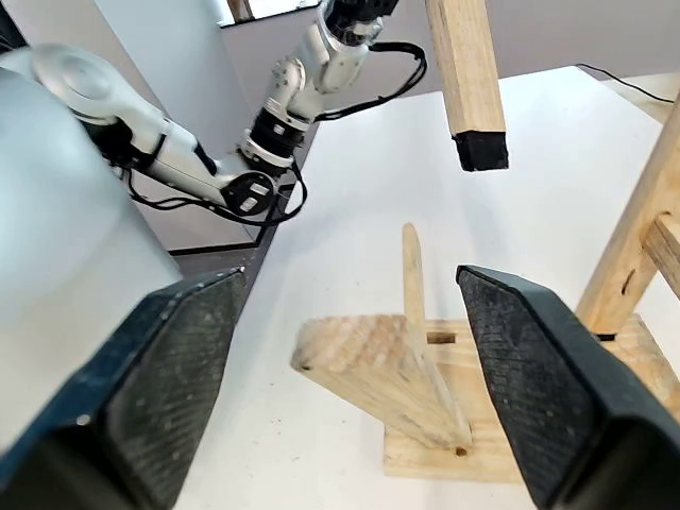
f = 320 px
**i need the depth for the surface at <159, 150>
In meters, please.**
I'd estimate 0.350 m.

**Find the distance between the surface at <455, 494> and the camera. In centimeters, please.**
The camera is 25.6 cm from the surface at <455, 494>.

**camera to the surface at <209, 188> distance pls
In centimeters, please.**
Approximately 39.8 cm.

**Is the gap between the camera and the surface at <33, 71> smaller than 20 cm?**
No

